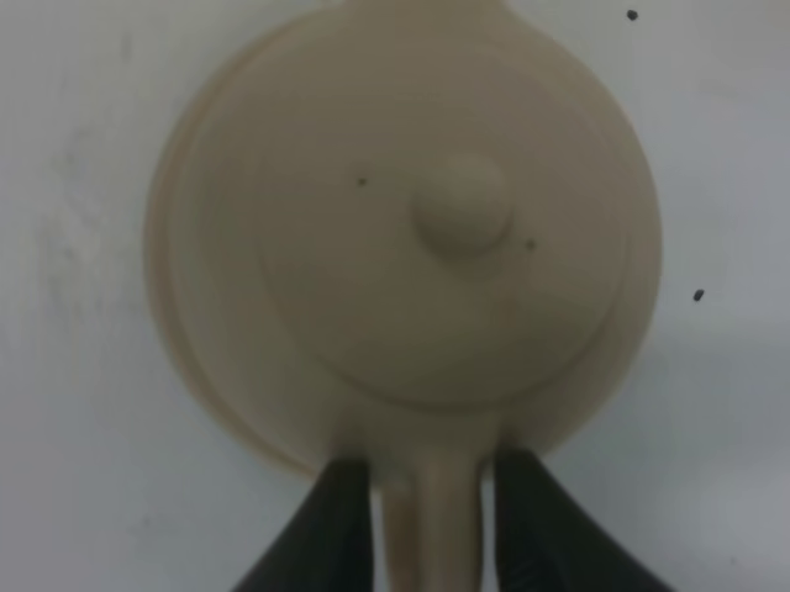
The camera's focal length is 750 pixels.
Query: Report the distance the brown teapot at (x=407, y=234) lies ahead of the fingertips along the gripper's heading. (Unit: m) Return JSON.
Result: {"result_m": 0.056}
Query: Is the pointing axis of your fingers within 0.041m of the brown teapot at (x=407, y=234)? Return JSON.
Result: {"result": true}
